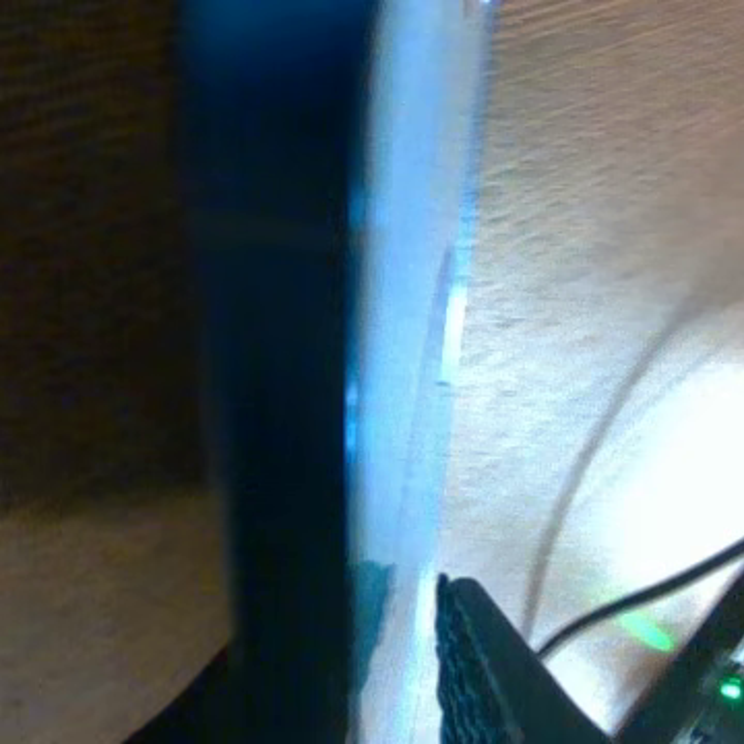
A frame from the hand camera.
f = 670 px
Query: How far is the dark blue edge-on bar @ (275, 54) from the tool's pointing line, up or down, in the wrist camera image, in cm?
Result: 7.1 cm up
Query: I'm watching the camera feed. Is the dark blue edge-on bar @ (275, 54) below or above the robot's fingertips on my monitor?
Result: Above
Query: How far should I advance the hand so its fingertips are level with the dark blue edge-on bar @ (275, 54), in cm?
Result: Roughly 1.3 cm
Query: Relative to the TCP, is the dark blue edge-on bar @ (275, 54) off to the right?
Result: No
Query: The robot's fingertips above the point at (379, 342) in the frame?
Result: No
